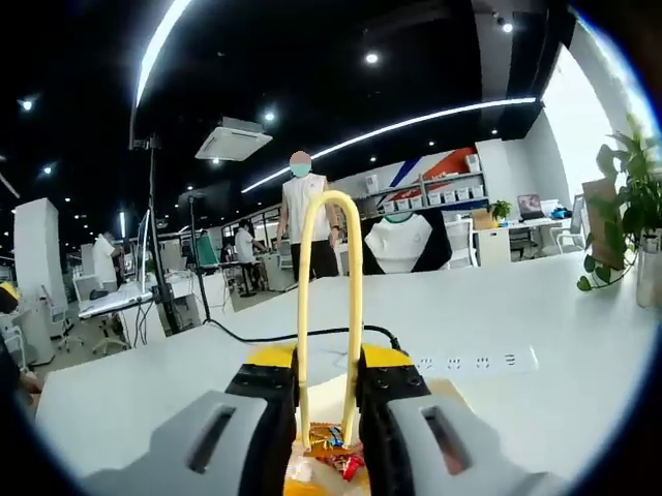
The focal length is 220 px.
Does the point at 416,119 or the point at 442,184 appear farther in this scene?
the point at 442,184

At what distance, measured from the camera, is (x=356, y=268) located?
3.53 inches

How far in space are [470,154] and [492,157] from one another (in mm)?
565

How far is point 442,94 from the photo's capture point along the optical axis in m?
2.459

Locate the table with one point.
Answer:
(559, 341)

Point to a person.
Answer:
(297, 198)

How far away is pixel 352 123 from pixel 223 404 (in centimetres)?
407.2

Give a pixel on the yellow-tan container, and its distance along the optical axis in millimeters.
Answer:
(441, 386), 161 millimeters

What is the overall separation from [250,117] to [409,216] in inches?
115.57

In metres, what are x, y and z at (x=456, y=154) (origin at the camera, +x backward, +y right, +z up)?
(-3.921, 2.856, 2.063)

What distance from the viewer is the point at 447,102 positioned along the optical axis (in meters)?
2.670

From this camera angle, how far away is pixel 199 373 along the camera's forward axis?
28.1 centimetres

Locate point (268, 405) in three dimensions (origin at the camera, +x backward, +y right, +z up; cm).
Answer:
(-5.4, -1.9, -5.0)

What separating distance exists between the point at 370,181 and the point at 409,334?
5026 millimetres

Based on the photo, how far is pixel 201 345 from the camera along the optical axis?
15.54 inches

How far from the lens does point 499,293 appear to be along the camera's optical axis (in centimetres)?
39.3

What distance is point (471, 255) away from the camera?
5.670ft

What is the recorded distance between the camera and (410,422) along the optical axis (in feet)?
0.144

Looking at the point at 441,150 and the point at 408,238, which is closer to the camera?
the point at 408,238

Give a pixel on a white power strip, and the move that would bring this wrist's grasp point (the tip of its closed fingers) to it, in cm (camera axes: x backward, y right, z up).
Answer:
(471, 363), offset (-8.7, 18.0, -10.1)

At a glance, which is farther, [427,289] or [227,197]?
[227,197]
